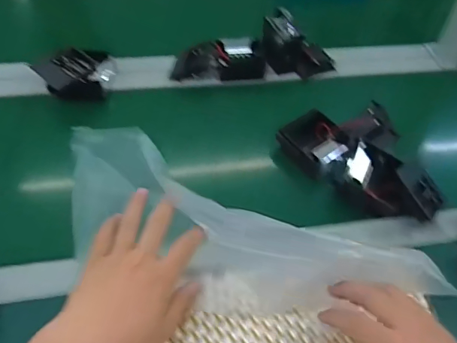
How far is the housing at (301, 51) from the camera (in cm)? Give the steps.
Edge pixels: (276, 8), (333, 71)
Real span ≈ 15.9 cm
Span in pixels = √((333 - 276)² + (71 - 8)²) = 85 px
Focal length ≈ 420 px
Distance from the camera = focal length × real span / span in pixels = 420 × 15.9 / 85 = 78.6 cm
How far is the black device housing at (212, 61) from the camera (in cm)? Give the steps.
Edge pixels: (172, 68), (266, 62)
Real span ≈ 17.0 cm
Span in pixels = √((266 - 172)² + (68 - 62)²) = 94 px
Distance from the camera = focal length × real span / span in pixels = 420 × 17.0 / 94 = 76.0 cm
